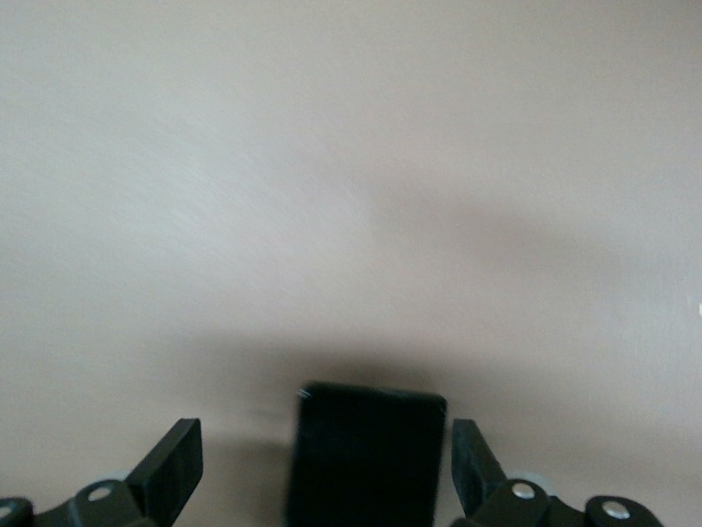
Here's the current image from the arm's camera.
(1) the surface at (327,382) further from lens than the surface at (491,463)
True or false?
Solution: True.
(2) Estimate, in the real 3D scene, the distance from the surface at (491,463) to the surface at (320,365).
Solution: Approximately 10.1 cm.
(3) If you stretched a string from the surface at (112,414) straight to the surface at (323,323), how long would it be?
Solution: Approximately 10.5 cm.
